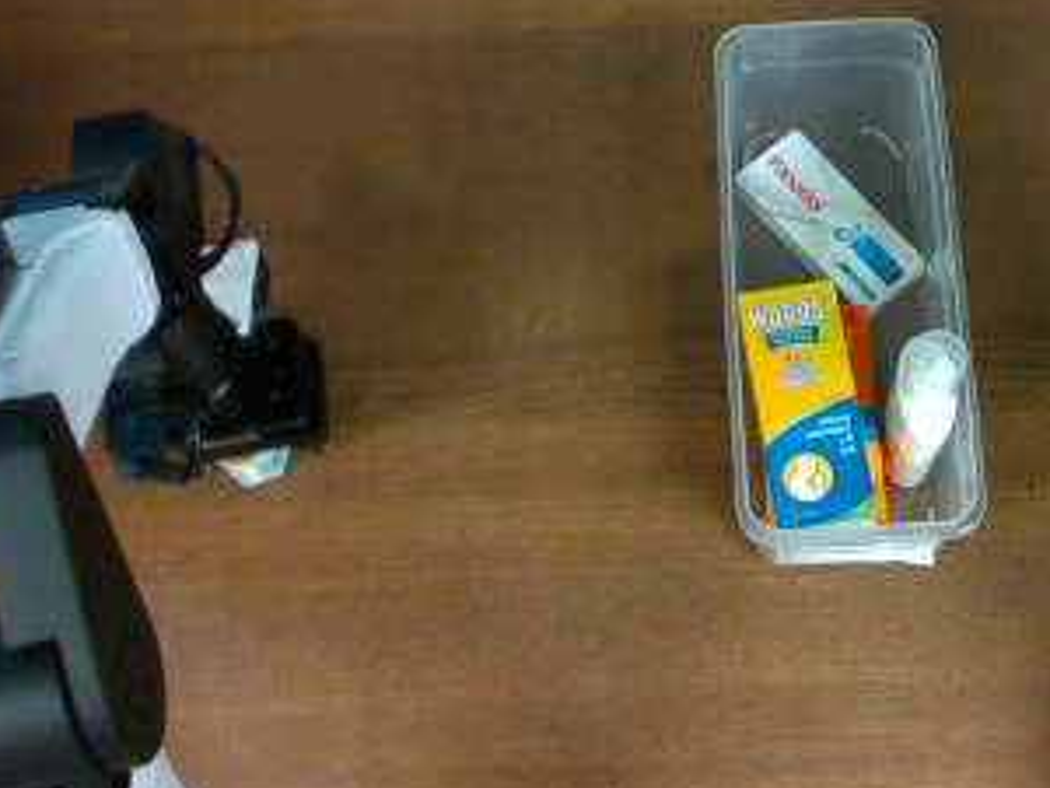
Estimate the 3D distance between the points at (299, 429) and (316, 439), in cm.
1.5
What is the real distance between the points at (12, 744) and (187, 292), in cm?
28.2
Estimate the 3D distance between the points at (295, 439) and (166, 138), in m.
0.172
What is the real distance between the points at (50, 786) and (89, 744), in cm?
2.2
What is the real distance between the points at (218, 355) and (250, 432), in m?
0.057
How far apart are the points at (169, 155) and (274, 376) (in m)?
0.129
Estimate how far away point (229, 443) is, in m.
0.841
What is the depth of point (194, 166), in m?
0.814
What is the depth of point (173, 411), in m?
0.808
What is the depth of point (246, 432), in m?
0.837
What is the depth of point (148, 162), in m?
0.772
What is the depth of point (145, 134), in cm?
77.6
